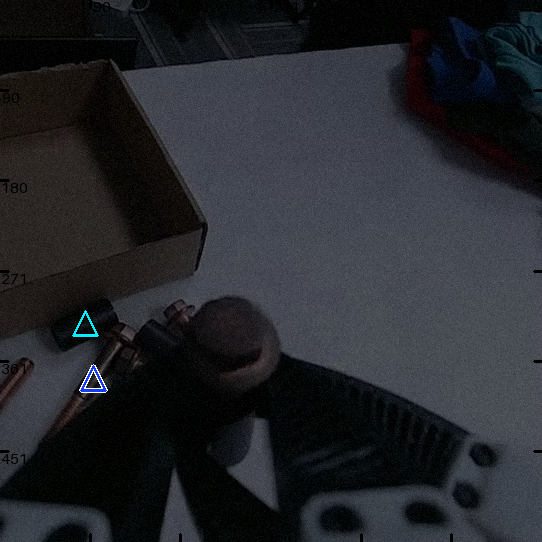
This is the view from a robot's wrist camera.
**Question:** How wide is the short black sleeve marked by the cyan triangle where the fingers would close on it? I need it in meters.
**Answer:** 0.018 metres

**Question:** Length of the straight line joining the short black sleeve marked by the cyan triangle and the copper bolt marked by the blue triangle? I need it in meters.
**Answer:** 0.031 metres

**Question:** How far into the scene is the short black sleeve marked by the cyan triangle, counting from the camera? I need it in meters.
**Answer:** 0.282 metres

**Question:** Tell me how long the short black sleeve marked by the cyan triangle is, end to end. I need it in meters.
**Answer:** 0.035 metres

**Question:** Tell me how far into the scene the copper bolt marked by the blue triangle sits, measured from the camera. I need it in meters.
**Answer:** 0.274 metres

